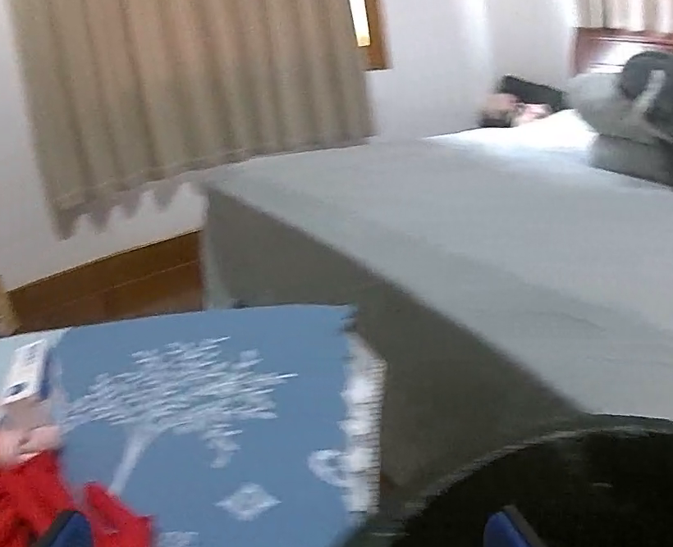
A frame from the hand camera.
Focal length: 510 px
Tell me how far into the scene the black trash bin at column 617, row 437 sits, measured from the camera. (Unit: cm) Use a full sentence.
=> In this image, the depth of the black trash bin at column 617, row 437 is roughly 26.5 centimetres.
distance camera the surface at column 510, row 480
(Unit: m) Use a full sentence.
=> Seen from the camera, the surface at column 510, row 480 lies at a depth of 0.261 metres.
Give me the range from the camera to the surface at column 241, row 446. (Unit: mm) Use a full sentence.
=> The surface at column 241, row 446 appears at a camera distance of 322 millimetres.
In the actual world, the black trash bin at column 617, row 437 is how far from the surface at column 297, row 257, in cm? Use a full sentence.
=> As the crow flies, the black trash bin at column 617, row 437 to the surface at column 297, row 257 is 87.4 centimetres.
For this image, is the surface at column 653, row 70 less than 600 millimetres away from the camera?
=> no
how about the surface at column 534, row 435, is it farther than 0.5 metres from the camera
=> no
